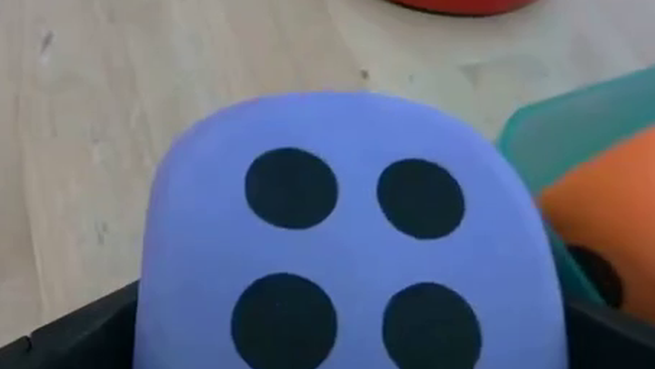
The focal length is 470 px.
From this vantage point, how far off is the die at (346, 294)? 8.1 cm.
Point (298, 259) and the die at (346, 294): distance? 1.0 cm.
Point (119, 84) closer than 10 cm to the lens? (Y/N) N.
